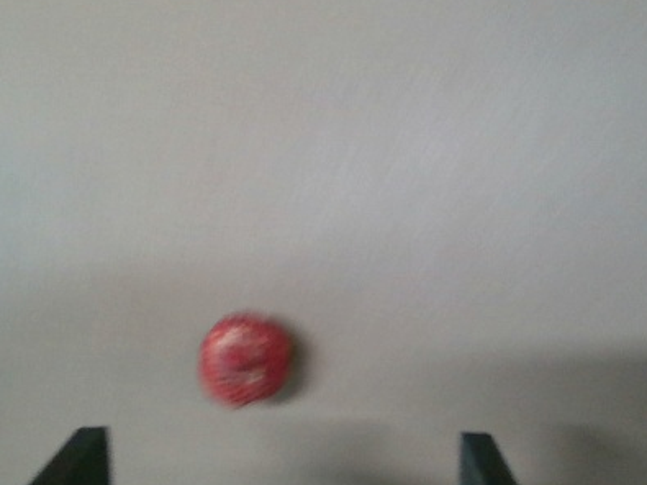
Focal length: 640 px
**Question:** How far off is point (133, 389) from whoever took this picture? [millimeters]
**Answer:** I'd say 253 millimeters.

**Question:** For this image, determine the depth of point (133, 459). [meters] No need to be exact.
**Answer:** About 0.25 meters from the camera.

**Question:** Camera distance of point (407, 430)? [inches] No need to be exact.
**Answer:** Looks like 8 inches.

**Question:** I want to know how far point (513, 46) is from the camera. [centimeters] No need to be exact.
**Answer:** The depth is 19 centimeters.

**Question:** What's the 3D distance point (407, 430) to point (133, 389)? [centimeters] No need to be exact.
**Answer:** They're about 11 centimeters apart.

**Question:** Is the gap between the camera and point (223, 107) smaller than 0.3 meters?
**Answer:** Yes.

